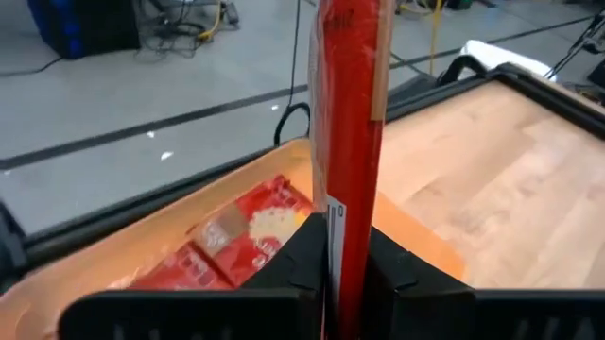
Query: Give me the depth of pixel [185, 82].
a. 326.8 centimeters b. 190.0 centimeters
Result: b
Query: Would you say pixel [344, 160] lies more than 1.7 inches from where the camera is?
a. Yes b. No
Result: a
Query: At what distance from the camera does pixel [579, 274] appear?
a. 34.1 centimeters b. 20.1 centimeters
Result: a
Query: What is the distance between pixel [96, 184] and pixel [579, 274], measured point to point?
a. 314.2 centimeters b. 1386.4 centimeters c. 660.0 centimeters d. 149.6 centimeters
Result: d
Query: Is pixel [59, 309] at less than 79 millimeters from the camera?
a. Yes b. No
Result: b
